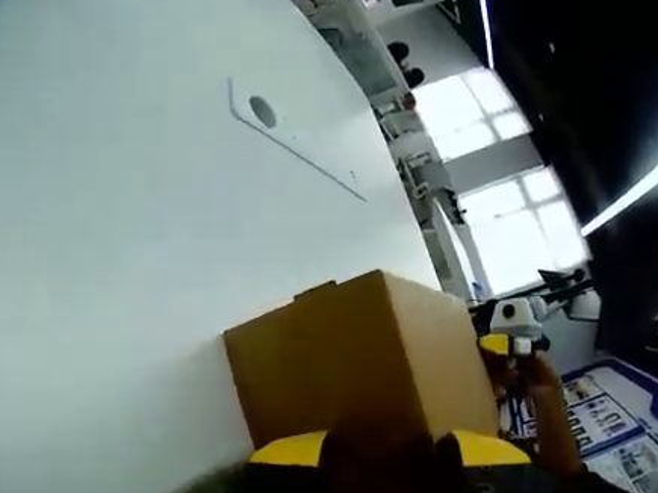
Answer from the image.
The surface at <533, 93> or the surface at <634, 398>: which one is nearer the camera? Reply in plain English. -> Between the surface at <533, 93> and the surface at <634, 398>, the one closer to the camera is the surface at <634, 398>.
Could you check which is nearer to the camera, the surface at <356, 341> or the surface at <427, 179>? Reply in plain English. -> Between the surface at <356, 341> and the surface at <427, 179>, the lens is nearest to the surface at <356, 341>.
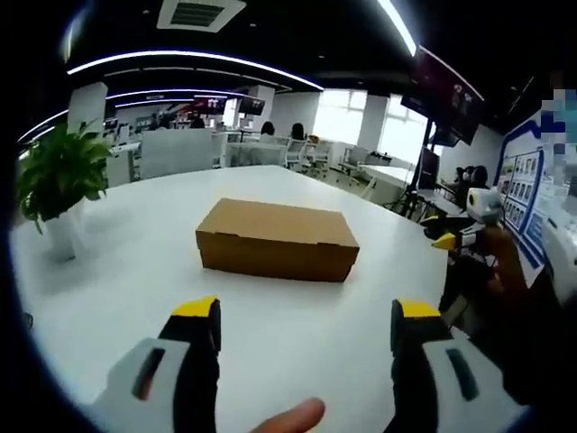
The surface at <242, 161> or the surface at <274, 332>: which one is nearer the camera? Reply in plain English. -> Between the surface at <242, 161> and the surface at <274, 332>, the one closer to the camera is the surface at <274, 332>.
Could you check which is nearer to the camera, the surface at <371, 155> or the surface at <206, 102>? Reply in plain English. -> Between the surface at <371, 155> and the surface at <206, 102>, the lens is nearest to the surface at <206, 102>.
